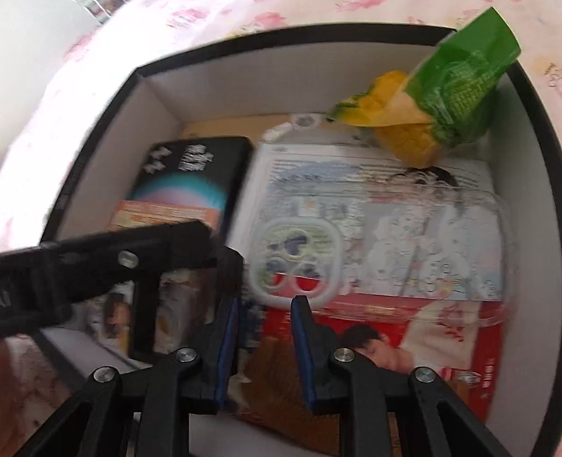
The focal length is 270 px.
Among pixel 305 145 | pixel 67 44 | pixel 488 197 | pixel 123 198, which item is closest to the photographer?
pixel 488 197

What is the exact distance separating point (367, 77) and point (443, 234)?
11.6 centimetres

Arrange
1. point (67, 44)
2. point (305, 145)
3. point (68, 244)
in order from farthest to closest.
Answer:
point (67, 44) > point (305, 145) > point (68, 244)

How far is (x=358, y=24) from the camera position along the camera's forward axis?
0.13 meters

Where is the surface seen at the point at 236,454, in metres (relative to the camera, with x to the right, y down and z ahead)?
(-0.017, 0.098, 0.087)

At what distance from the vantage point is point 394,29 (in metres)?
0.12

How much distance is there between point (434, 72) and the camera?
0.331 ft

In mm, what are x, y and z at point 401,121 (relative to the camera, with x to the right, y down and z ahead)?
(61, -53, 119)

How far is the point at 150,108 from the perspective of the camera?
0.22 m

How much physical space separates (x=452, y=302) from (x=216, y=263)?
0.401 ft

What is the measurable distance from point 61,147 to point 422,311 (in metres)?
0.59

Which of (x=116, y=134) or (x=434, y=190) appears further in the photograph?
(x=116, y=134)

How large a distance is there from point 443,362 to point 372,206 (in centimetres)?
9.3

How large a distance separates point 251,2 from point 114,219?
44.2 cm

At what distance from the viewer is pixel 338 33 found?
136 mm

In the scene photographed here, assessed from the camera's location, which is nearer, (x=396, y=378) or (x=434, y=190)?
(x=396, y=378)

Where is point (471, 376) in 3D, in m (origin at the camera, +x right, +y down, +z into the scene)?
(0.100, 0.075, 0.099)

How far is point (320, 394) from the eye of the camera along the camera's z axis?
65 mm

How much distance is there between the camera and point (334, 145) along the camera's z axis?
0.584 feet

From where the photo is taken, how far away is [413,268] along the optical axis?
4.91 inches

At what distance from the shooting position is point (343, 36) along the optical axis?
0.14 meters

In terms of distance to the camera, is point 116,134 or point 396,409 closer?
point 396,409

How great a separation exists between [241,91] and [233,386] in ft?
0.70
